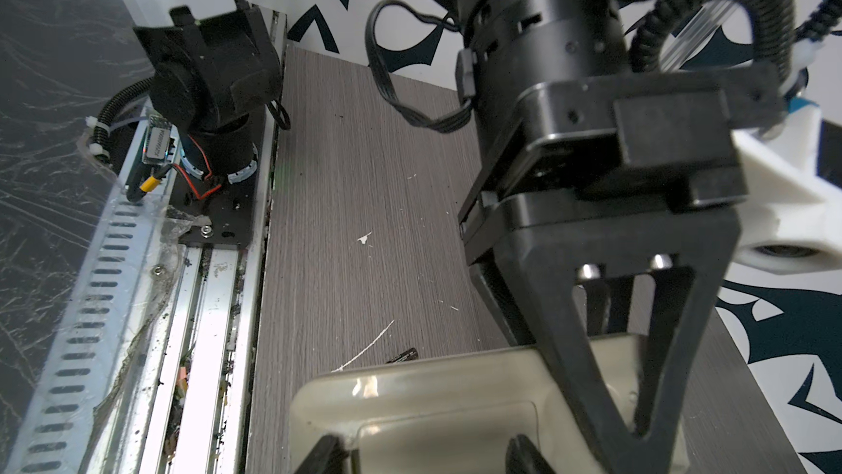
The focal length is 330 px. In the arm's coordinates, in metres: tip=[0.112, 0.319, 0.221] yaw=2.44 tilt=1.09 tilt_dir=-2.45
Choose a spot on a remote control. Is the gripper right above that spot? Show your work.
Remote control: pixel (436, 389)
Going straight down, the gripper lands at: (420, 452)
Offset right in the picture ≈ 0.004 m
Offset up in the picture ≈ 0.015 m
Picture right, in the arm's axes = (cos(yaw), sin(yaw)) = (cos(2.44), sin(2.44)) = (-0.764, 0.645)
Picture up, in the arm's axes = (-sin(yaw), cos(yaw)) = (-0.645, -0.764)
Move = offset right × picture right + offset up × picture up = 0.004 × (-0.764, 0.645) + 0.015 × (-0.645, -0.764) = (-0.013, -0.009) m
Target = tip + move = (0.112, 0.319) + (-0.013, -0.009) = (0.099, 0.310) m
Distance to move = √((-0.013)² + (-0.009)²) = 0.016 m
Lined up (within 0.02 m)? 0.016 < 0.02, so yes
